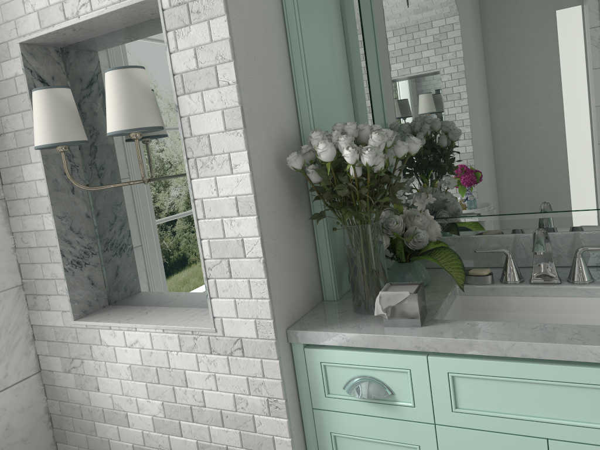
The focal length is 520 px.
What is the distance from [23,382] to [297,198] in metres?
1.41

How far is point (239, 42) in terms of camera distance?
158cm

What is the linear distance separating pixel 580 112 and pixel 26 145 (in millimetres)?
2077

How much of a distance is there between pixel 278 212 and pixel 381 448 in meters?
0.81

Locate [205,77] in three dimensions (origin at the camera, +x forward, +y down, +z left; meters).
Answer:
(1.59, -0.39, 0.29)

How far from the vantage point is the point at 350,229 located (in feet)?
5.60

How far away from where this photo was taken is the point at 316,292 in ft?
6.27

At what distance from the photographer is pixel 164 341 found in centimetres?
186

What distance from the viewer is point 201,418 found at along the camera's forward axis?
1842mm

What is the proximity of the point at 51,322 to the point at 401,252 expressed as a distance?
4.75ft

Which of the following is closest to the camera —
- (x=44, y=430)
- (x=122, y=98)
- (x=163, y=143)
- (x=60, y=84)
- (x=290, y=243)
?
(x=122, y=98)

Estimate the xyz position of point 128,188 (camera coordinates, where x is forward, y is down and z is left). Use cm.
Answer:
(207, -6, 69)

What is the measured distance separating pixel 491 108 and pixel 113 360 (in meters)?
1.74

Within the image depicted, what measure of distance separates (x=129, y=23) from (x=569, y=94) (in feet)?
5.27

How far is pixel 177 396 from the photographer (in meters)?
1.88

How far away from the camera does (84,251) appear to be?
2.13 metres

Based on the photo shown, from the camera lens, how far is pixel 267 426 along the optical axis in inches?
67.4

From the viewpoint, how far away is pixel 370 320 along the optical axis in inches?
66.2

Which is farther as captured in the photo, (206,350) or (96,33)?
(96,33)

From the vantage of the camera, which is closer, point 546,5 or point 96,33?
point 546,5

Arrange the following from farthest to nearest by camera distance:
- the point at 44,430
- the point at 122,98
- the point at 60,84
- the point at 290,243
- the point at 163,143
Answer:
the point at 44,430 → the point at 60,84 → the point at 163,143 → the point at 290,243 → the point at 122,98

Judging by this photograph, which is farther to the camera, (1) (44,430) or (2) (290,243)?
(1) (44,430)

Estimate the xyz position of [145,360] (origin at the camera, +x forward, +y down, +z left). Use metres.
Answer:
(1.92, 0.58, 0.57)
